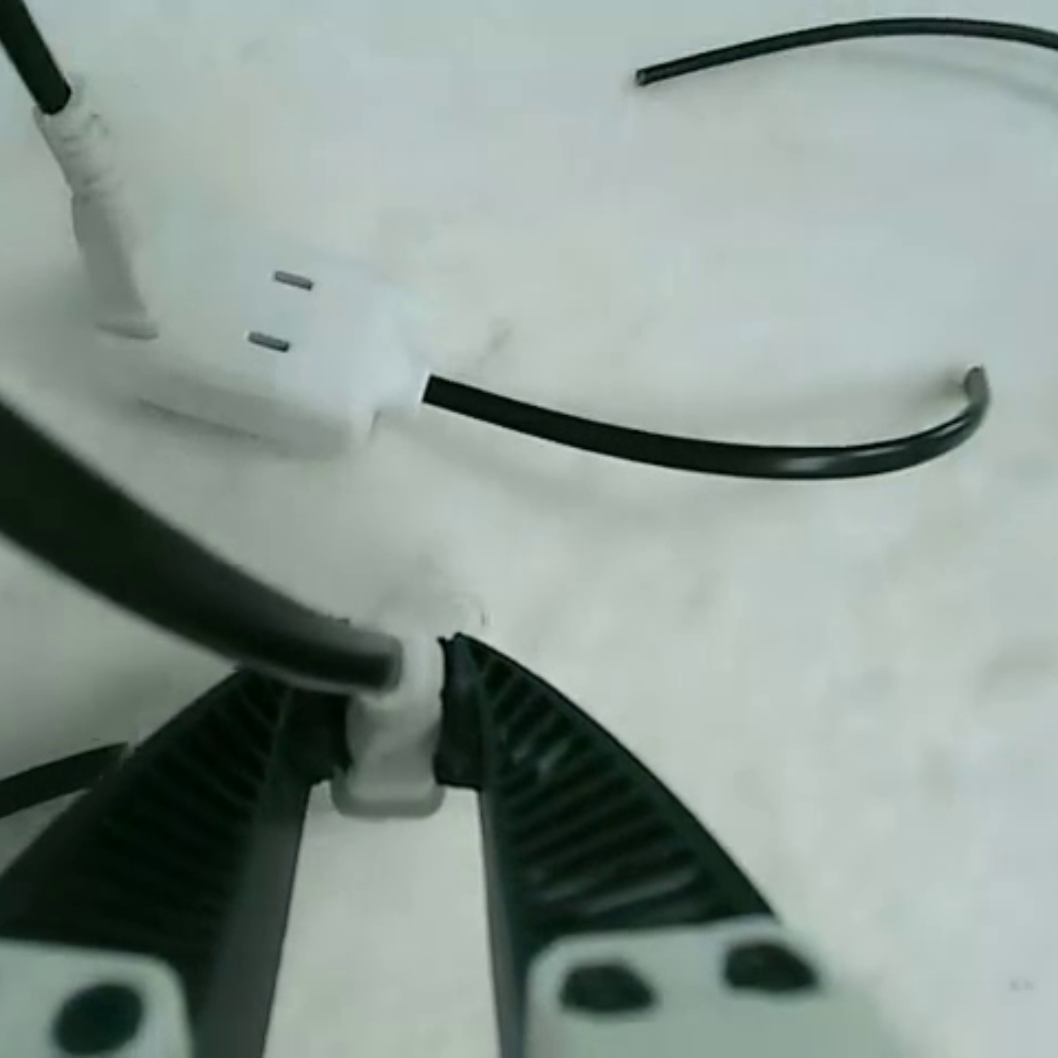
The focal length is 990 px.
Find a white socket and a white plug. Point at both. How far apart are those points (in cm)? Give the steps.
White socket: pixel (276, 342), depth ≈ 15.6 cm
White plug: pixel (384, 761), depth ≈ 12.4 cm
Gap in the image plane ≈ 6.1 cm
Depth gap = 15.6 − 12.4 = 3.2 cm
Straight-line distance = √(gap in the image plane² + depth gap²) = √(6.1² + 3.2²) = 6.9 cm
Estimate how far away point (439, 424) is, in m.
0.174
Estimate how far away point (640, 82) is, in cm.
20.1
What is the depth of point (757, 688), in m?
0.167
